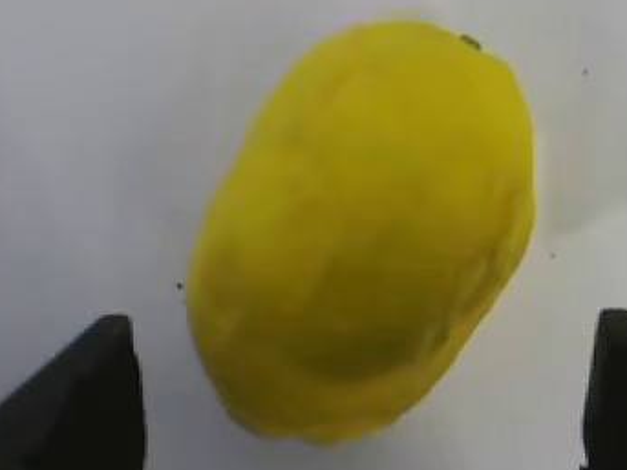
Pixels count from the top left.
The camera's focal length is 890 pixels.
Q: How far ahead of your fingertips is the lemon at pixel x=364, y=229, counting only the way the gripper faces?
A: 1.0 centimetres
